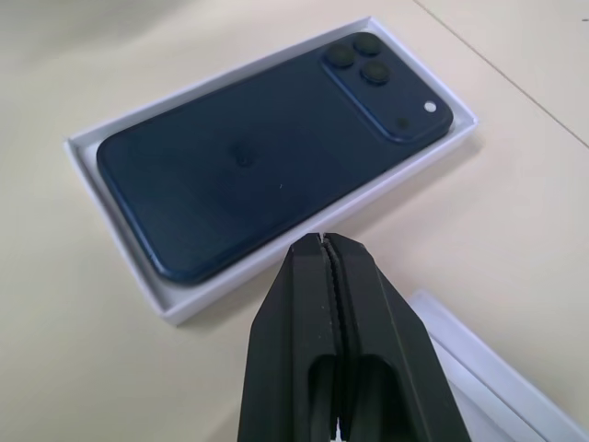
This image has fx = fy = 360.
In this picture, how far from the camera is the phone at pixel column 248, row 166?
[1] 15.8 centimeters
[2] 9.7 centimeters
1
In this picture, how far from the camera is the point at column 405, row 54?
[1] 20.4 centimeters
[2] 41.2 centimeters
1
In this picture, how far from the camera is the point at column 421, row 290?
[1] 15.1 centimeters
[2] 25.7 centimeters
1
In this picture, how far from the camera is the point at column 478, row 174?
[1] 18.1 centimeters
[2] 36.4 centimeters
1
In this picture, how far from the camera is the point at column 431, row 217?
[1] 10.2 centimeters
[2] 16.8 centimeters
2
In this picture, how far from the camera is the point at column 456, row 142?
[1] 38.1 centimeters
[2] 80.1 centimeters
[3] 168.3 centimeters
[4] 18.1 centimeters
4
